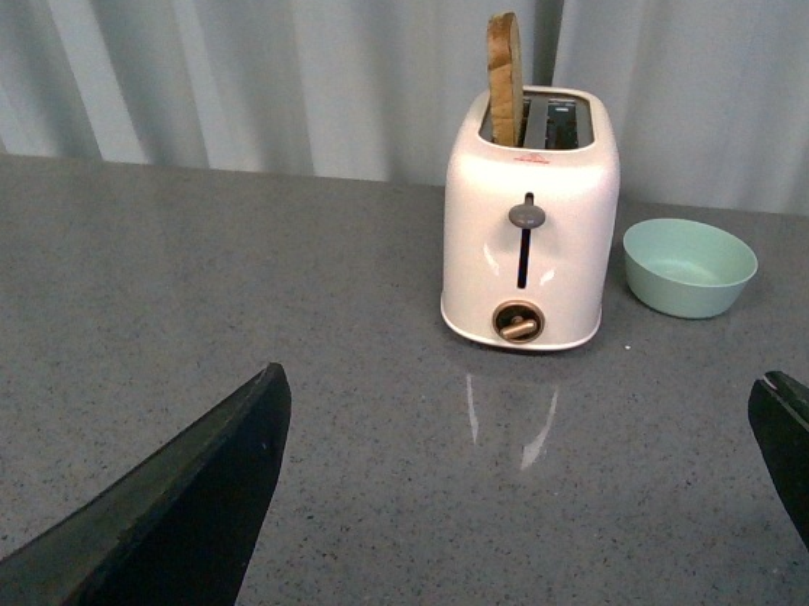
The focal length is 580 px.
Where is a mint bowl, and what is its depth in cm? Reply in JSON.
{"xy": [687, 268], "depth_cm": 59.1}
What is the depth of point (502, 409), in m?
0.423
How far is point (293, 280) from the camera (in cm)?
57.2
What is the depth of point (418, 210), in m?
0.715
